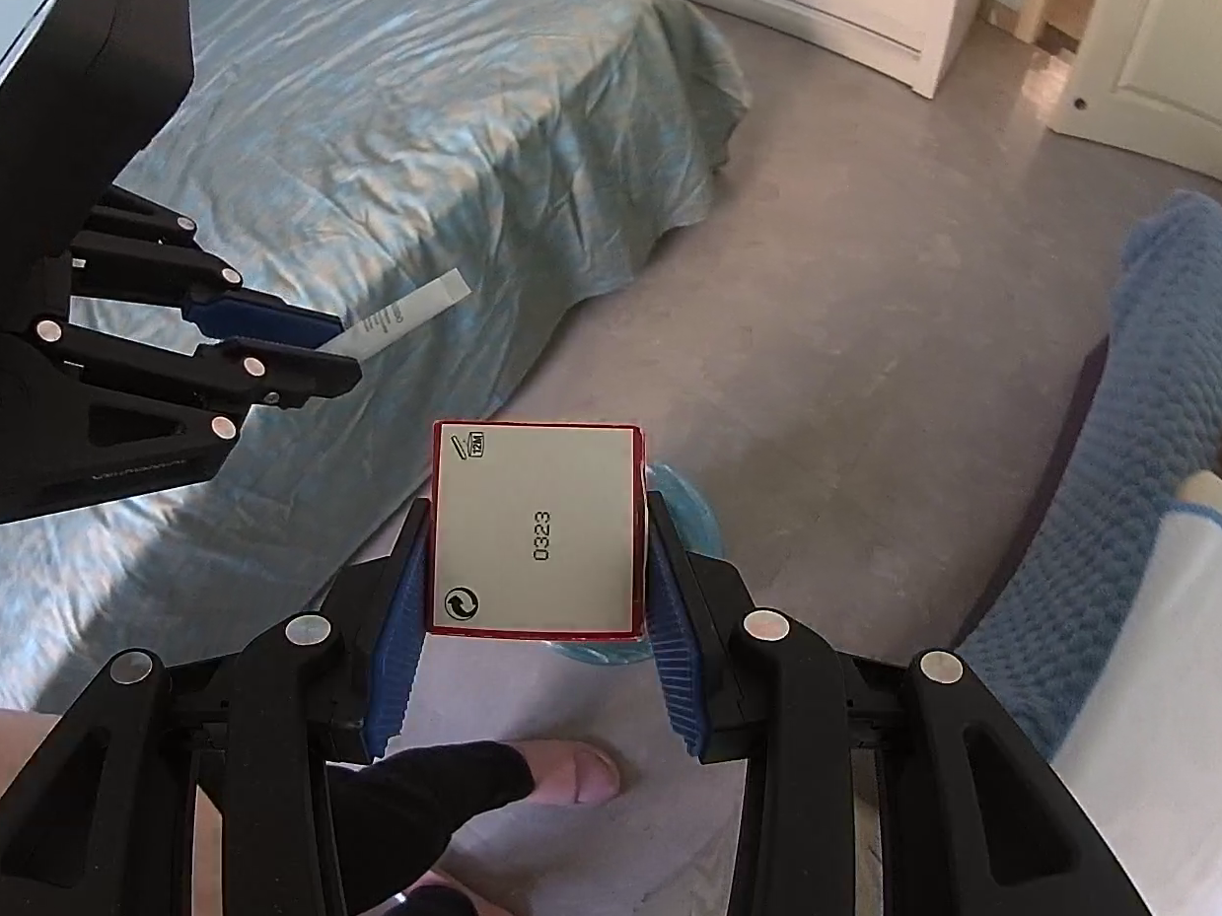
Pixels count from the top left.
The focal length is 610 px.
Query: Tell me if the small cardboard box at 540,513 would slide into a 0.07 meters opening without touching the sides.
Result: yes
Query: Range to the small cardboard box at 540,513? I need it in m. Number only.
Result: 0.10
